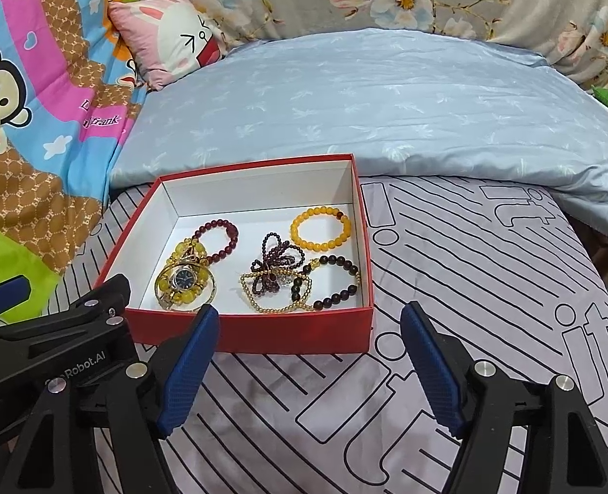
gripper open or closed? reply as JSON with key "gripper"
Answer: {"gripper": "open"}
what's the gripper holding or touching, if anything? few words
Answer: nothing
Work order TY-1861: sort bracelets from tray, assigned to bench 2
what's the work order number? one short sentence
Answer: The work order number is TY-1861.
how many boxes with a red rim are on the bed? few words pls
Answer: just one
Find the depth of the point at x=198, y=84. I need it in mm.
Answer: 686 mm
